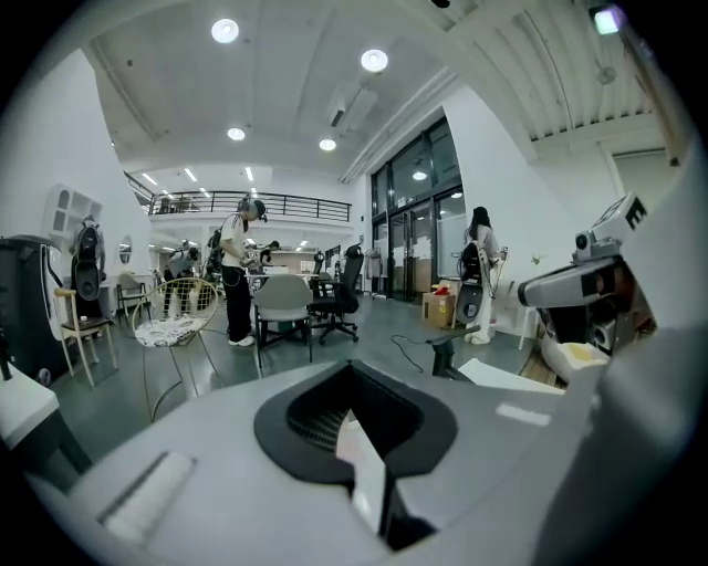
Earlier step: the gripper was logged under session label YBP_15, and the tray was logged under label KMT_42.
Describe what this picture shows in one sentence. A fisheye view of a large white room with chairs, tables, a few people wearing backpack-like gear, and robotic equipment, with a dark gripper-like part in the foreground.
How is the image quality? It is a strongly distorted fisheye view with dark corners and slightly soft detail.
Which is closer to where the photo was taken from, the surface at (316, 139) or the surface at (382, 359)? surface at (382, 359)
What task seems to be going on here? Unclear; possibly recording robot training data
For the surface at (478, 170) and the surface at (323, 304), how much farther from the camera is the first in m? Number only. 0.28
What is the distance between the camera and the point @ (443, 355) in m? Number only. 0.29
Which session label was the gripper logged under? YBP_15
